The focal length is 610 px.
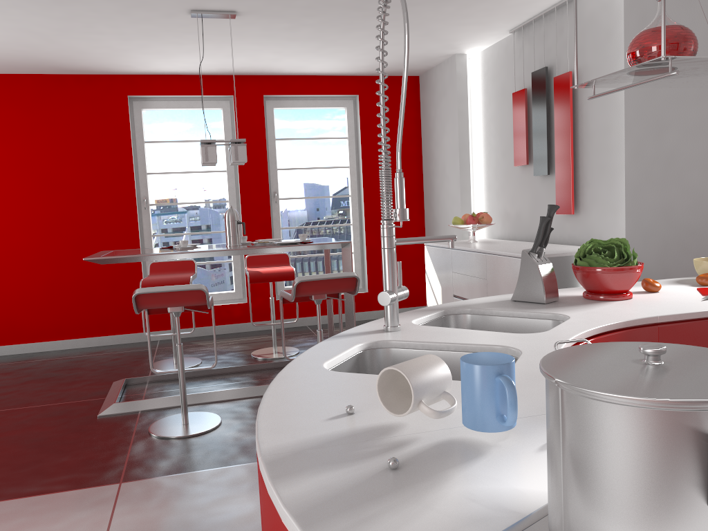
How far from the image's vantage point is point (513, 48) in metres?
5.11

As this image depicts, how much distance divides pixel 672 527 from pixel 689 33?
1.93m

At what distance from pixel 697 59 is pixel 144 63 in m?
4.80

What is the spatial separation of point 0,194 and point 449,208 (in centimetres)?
424

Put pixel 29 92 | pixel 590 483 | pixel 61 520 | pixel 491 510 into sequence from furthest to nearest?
pixel 29 92 > pixel 61 520 > pixel 491 510 > pixel 590 483

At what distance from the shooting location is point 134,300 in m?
3.29

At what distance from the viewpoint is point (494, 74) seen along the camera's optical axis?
215 inches

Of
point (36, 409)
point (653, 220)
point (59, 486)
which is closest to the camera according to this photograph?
point (59, 486)

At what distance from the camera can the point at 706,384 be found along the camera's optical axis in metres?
0.47

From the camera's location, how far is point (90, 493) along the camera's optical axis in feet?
9.12

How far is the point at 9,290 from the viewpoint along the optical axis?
576 centimetres

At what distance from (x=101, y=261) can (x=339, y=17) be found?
7.81 feet

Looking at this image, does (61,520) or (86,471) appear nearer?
(61,520)

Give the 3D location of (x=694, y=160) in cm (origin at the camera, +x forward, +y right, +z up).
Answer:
(310, 172, 53)

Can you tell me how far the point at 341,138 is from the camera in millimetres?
6570

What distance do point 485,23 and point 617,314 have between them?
3.59 meters

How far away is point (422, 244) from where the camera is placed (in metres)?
6.77

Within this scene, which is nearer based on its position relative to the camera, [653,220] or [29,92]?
[653,220]

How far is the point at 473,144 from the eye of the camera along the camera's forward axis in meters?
5.95

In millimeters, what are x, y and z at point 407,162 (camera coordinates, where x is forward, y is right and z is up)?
(6655, 582, 1114)

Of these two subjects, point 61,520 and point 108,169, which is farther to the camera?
point 108,169

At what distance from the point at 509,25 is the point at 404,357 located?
4048 mm

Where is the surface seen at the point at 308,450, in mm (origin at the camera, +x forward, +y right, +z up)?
(903, -67, -273)
